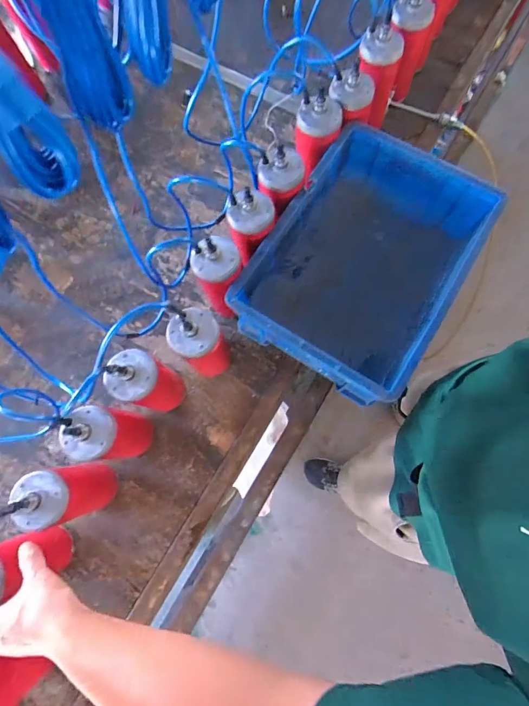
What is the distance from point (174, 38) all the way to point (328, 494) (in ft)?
4.638

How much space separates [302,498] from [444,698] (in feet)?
3.822

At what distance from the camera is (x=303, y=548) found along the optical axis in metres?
1.300

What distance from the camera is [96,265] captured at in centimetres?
72.5

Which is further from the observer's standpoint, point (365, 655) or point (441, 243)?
point (365, 655)

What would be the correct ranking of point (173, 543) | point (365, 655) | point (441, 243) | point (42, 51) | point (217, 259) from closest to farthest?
point (42, 51) → point (217, 259) → point (173, 543) → point (441, 243) → point (365, 655)

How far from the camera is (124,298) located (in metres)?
0.715

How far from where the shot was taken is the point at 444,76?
807 mm

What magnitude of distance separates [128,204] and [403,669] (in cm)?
155.7

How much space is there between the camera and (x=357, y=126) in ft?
2.027

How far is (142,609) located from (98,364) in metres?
0.410

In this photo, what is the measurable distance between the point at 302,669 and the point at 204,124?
1.573 meters

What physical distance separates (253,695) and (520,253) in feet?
5.218

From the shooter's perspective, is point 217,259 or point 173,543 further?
point 173,543

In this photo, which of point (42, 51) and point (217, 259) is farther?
point (217, 259)

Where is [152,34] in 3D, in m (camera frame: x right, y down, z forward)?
(-0.123, -0.347, 0.395)

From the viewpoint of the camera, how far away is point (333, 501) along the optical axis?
1.340 metres

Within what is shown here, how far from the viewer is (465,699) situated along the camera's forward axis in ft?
0.692

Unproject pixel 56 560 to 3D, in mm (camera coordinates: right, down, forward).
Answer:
(-349, 348, 607)

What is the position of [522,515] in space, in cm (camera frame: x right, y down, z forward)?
(16.0, 10.1, 22.5)

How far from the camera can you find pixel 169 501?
0.623m

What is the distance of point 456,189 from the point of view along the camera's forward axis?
61.0 cm

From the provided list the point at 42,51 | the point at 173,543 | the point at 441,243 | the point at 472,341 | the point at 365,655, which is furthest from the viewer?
the point at 472,341
